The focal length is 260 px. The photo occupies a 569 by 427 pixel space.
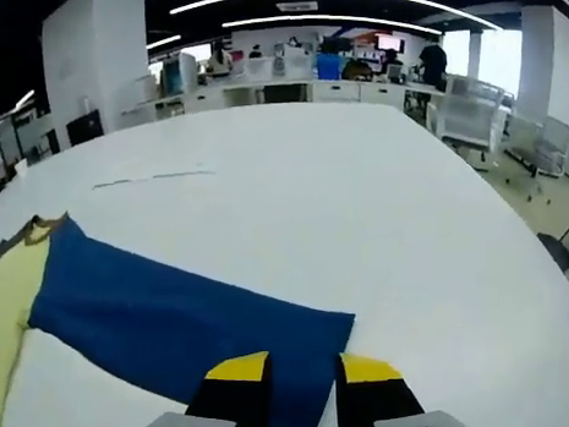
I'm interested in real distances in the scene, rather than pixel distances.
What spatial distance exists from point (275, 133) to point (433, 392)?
0.529m

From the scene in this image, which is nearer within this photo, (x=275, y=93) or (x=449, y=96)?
(x=449, y=96)

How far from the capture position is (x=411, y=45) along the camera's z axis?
13.912 feet

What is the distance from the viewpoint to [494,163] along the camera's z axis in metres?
2.322

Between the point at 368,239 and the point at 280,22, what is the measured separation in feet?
22.854

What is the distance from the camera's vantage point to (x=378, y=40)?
379.8 cm

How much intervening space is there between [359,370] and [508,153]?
4072mm

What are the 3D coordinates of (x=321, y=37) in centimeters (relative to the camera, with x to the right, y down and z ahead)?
(79.6, -442.9, 531.5)

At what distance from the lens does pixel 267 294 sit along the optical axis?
7.27 inches

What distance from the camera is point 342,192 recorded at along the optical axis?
1.007 feet

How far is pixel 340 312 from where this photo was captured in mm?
164

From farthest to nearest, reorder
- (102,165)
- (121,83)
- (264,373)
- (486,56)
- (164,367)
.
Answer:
(486,56) → (121,83) → (102,165) → (164,367) → (264,373)

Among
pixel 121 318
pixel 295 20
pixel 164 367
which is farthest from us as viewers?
pixel 295 20

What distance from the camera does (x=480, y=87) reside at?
50.23 inches

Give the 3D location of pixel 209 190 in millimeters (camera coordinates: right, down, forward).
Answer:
(-101, -33, 341)

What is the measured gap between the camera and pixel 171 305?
177 millimetres

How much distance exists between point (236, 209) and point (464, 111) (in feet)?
6.346

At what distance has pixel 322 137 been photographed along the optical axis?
50.4 cm

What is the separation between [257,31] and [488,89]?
19.730 feet

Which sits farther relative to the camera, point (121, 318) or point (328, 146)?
point (328, 146)

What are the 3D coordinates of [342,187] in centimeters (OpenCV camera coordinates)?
(7.1, -3.3, 31.6)

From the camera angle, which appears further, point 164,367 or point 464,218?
point 464,218

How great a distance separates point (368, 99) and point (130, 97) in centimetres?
269.2
